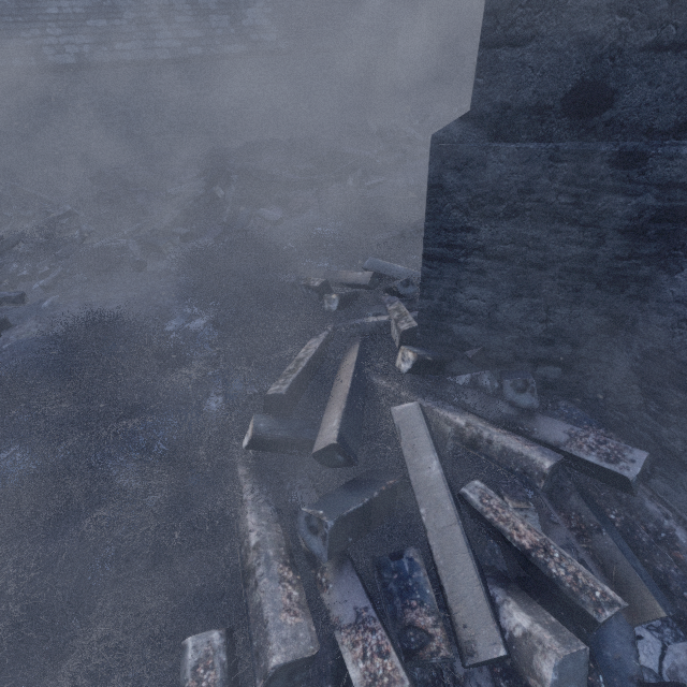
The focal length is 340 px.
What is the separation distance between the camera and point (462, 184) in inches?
87.8

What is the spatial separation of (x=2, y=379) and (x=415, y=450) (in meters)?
4.32

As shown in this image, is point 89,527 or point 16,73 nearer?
point 89,527

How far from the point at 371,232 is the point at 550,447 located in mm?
4359

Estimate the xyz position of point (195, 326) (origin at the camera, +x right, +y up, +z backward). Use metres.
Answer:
(-1.93, 0.22, -4.48)

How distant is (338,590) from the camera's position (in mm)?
1840

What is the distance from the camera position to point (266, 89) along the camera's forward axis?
1262 centimetres

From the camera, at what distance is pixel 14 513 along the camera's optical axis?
2.52 m

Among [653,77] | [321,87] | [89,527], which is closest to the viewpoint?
[653,77]

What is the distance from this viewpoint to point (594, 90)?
173 centimetres

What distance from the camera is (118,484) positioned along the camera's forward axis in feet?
8.59

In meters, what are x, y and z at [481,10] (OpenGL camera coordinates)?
(5.76, 13.92, -14.34)

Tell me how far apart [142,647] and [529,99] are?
11.7 feet

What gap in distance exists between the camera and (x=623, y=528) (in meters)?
2.27

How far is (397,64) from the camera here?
19328 millimetres

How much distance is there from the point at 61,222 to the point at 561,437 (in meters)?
8.80

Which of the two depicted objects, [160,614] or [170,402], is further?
[170,402]

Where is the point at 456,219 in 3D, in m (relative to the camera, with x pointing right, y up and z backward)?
(0.78, 0.86, -2.38)

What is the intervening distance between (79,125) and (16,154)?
82.5 inches

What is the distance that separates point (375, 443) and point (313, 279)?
231 centimetres

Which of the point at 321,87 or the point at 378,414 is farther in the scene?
the point at 321,87

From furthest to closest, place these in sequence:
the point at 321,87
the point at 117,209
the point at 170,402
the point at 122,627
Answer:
the point at 321,87 > the point at 117,209 > the point at 170,402 > the point at 122,627

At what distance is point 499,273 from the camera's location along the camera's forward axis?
8.10ft
